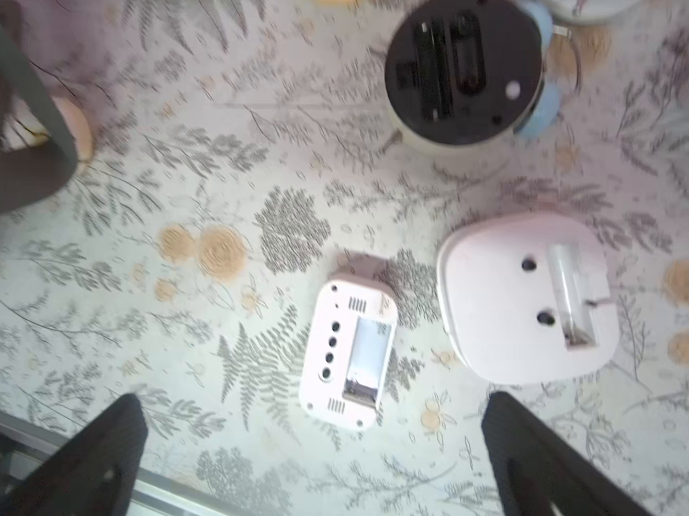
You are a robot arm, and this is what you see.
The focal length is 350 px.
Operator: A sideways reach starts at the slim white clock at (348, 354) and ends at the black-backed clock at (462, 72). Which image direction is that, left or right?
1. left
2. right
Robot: 2.
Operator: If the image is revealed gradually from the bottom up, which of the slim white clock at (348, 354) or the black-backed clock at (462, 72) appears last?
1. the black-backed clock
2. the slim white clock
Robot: 1.
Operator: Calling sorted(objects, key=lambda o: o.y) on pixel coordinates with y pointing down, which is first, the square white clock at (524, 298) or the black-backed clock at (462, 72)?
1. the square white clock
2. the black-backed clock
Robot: 2.
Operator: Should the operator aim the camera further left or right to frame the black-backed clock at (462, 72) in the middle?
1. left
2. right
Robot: 2.
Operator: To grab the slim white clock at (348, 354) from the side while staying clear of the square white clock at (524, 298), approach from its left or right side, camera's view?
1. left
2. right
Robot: 1.
